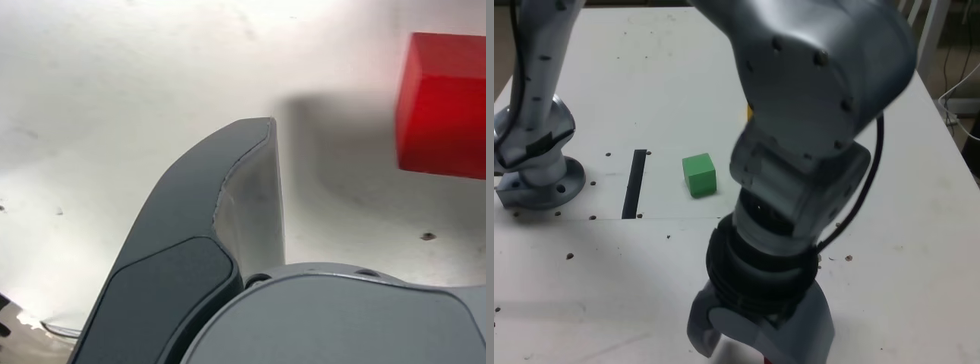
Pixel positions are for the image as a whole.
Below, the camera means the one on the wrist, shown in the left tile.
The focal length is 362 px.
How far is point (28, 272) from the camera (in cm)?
35.7
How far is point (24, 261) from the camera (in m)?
0.345
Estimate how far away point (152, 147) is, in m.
0.214
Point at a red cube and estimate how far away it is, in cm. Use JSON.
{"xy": [467, 103], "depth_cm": 11.8}
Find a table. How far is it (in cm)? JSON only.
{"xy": [118, 53], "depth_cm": 17.9}
